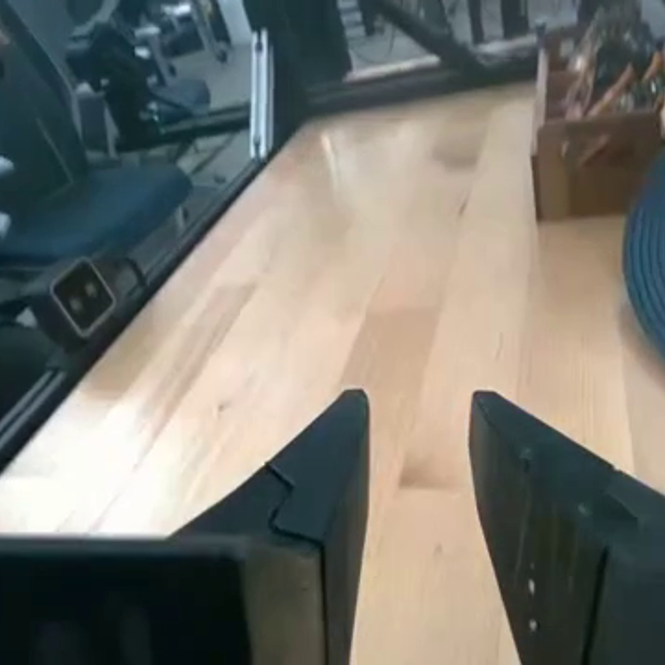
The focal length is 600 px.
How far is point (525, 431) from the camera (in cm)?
9.0
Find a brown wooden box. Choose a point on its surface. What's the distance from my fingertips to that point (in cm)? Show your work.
Where the fingertips would meet: pixel (415, 433), depth ≈ 10.9 cm
Brown wooden box: pixel (588, 176), depth ≈ 38.0 cm
Forward = object depth − fingertip depth = 38.0 − 10.9 = 27.1 cm
Right of the fingertips ≈ 13.6 cm
Down from the fingertips ≈ -11.7 cm
Distance = √(forward² + right² + down²) = √(27.1² + 13.6² + (-11.7)²) = 32.5 cm
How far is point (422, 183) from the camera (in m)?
0.51
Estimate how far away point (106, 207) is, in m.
1.57
